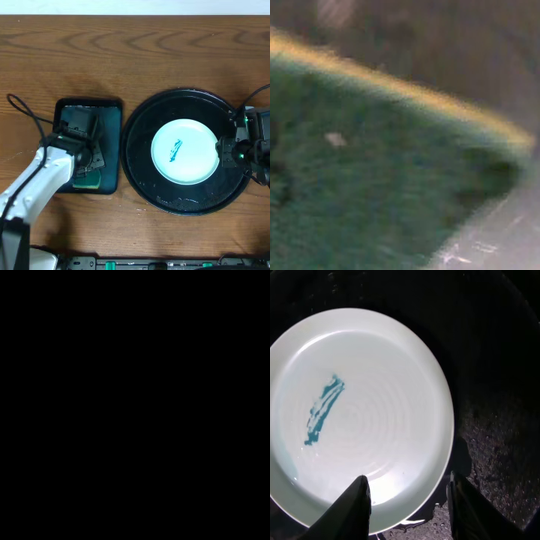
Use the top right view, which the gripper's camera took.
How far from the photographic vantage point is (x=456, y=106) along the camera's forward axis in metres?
0.11

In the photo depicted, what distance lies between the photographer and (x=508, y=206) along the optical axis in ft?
0.39

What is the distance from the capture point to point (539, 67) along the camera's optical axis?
113 mm

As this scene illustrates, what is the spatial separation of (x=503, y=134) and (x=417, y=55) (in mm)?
27

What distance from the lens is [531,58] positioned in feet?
0.37

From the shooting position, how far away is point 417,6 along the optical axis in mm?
104

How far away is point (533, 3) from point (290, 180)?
6.4cm

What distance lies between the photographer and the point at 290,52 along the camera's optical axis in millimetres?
99

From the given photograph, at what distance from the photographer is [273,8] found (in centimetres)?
9.8

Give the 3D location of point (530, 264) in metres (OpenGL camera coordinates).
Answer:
(0.030, -0.032, -0.123)

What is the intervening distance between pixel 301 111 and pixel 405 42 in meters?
0.03

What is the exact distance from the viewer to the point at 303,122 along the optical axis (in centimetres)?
9.9

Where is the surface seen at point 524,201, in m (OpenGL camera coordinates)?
(0.027, -0.016, -0.119)

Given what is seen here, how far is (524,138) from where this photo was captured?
11.6 cm

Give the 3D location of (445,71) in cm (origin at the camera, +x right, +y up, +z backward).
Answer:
(0.8, 1.4, -10.9)
